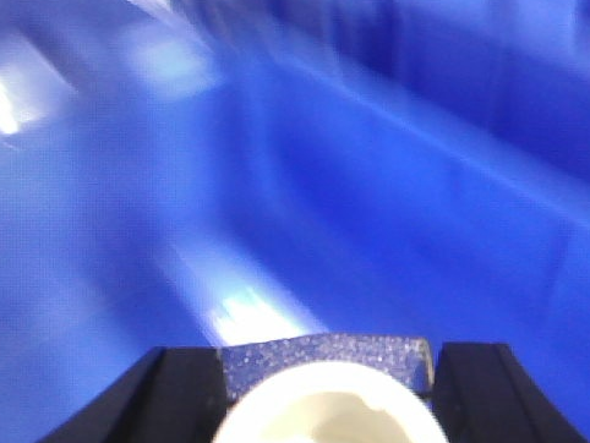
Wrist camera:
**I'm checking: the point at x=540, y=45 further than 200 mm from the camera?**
Yes

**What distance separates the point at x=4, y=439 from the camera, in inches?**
16 in from the camera.

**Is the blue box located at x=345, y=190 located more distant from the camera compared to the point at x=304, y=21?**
No

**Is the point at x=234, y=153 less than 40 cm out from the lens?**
No

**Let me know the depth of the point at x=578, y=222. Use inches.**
Estimated at 12 in.

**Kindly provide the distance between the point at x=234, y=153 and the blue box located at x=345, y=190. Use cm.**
roughly 10 cm

